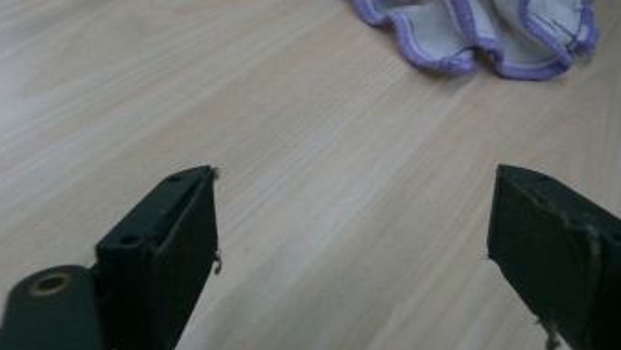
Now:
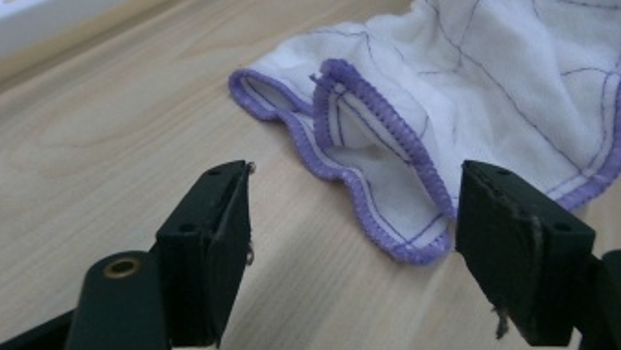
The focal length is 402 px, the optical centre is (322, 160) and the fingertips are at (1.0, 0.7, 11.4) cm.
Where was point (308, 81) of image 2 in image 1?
out of view
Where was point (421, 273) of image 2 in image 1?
[451, 85]
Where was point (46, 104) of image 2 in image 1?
out of view
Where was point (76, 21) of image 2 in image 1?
out of view
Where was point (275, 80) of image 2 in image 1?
out of view
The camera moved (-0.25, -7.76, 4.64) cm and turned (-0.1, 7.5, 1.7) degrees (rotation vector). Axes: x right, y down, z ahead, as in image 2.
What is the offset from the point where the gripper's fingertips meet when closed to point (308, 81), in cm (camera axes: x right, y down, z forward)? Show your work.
Match in image 1: out of view, so can't triangulate
Depth by eye: about 17.7 cm
Right of the camera = (x - centre x) * depth / focal length = (308 - 322) * 17.7 / 402 = -0.6 cm
Down from the camera = (y - centre y) * depth / focal length = (81 - 160) * 17.7 / 402 = -3.5 cm
Offset = (right, down, depth) - fingertips = (-0.6, -3.5, 17.7) - (1.0, 0.7, 11.4) = (-1.6, -4.2, 6.3) cm
Is that point where the fingertips would close? no
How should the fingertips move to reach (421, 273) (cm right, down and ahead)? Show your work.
Match in image 1: (451, 85)
Lens distortion: small
With the camera's turn undone = (451, 85) rotated by (0.1, -7.5, -1.7) degrees = (393, 84)
Parallax in y = 84 - 273 = -189 px
Pixels from centre = 84 - 160 = -76 px
Depth = (focal length * move down - pixels from centre * move ahead) / parallax = (402 * (-7.76) - (-76) * 4.64) / (-189) = (-3119.52 - (-352.64)) / (-189) = -2766.88 / (-189) = 14.6 cm
Right of the camera = (x - centre x) * depth / focal length = (421 - 322) * 14.6 / 402 = 3.6 cm
Down from the camera = (y - centre y) * depth / focal length = (273 - 160) * 14.6 / 402 = 4.1 cm
Offset = (right, down, depth) - fingertips = (3.6, 4.1, 14.6) - (1.0, 0.7, 11.4) = (2.6, 3.4, 3.2) cm
Is that point where the fingertips would close? no
